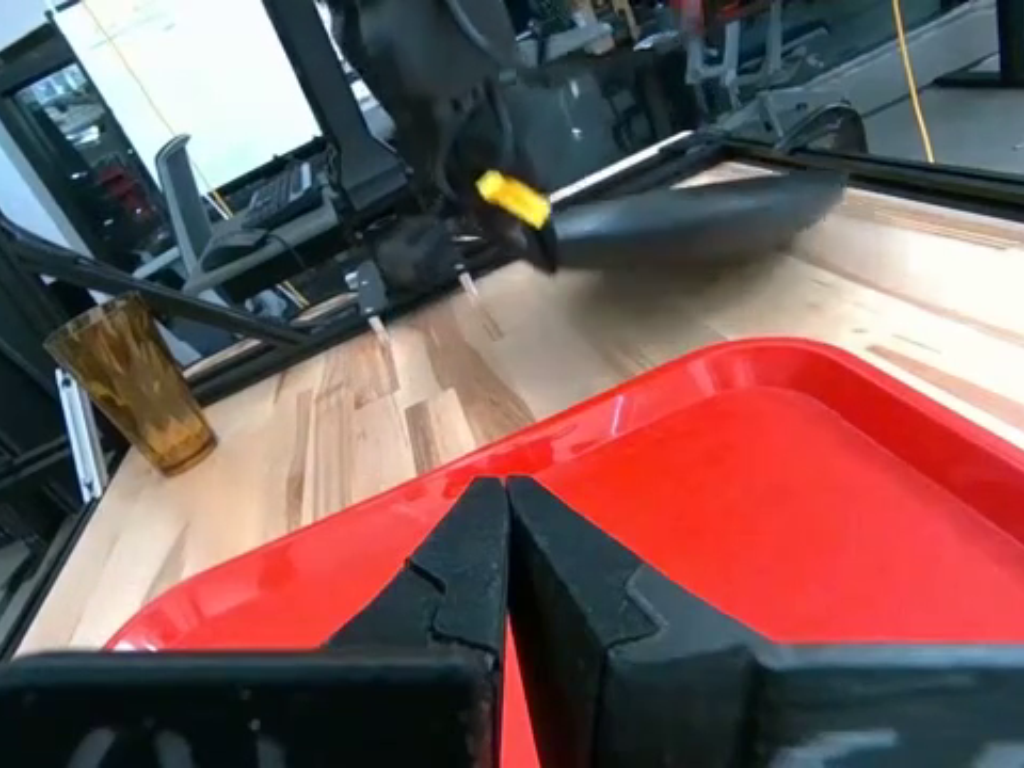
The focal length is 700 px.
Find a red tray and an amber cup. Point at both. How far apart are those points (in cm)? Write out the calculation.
Red tray: pixel (854, 521), depth ≈ 29.2 cm
Amber cup: pixel (105, 344), depth ≈ 59.2 cm
Offset across the image ≈ 47.2 cm
Depth offset = 59.2 − 29.2 = 30.0 cm
Total distance = √(offset across the image² + depth offset²) = √(47.2² + 30.0²) = 55.9 cm
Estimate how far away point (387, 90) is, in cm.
39.4
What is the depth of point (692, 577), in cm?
30.3
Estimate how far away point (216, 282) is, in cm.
110.3
